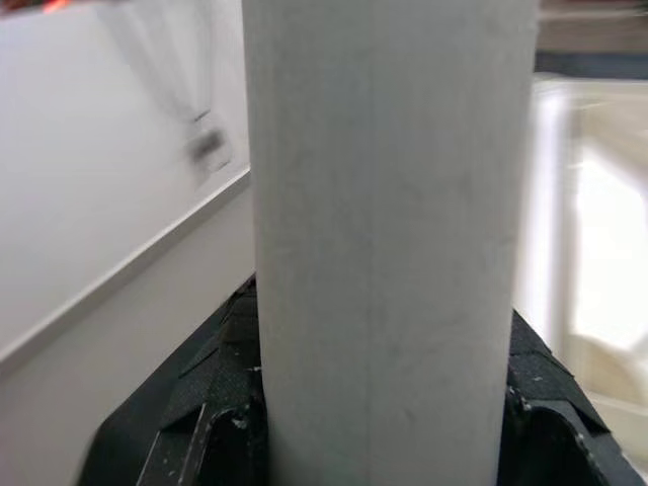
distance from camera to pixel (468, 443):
5.8 cm
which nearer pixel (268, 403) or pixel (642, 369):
pixel (268, 403)
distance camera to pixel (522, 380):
6.3 cm
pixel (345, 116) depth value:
5.3 cm
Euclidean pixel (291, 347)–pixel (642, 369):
23.2 cm
